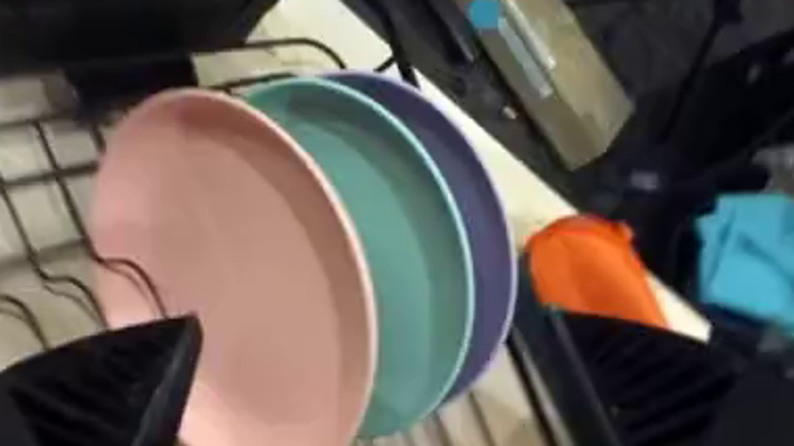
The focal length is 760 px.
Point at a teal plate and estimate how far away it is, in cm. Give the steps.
Location: (367, 153)
Edge pixels: (328, 82), (437, 404)
Size in the image = √((437 - 328)² + (404 - 82)²) = 340 px
Real size ≈ 15.2 cm
Depth = focal length · real size / size in the image = 760 · 15.2 / 340 = 34.0 cm
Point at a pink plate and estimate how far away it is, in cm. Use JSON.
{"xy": [219, 211], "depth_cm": 34.6}
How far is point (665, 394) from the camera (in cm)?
16.8
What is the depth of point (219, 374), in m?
0.367
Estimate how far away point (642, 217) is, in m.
2.055
